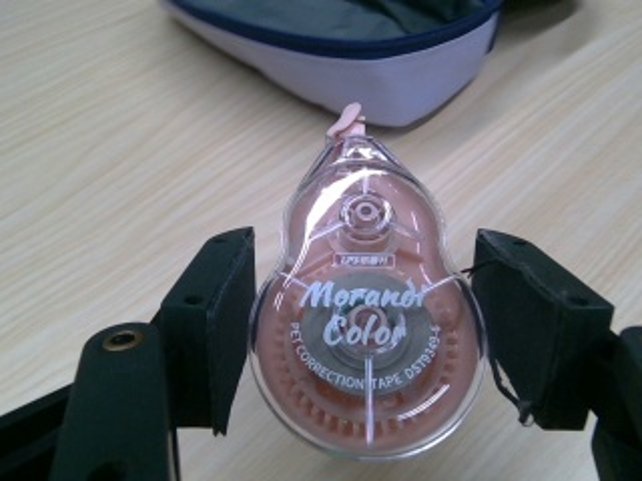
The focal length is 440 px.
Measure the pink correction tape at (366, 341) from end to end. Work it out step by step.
Physical size ≈ 5.9 cm
Endpoints: (302, 183), (411, 453)
Size in pixels = √((411 − 302)² + (453 − 183)²) = 291 px
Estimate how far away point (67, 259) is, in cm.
19.2
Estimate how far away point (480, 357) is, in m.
0.080
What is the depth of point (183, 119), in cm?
24.2
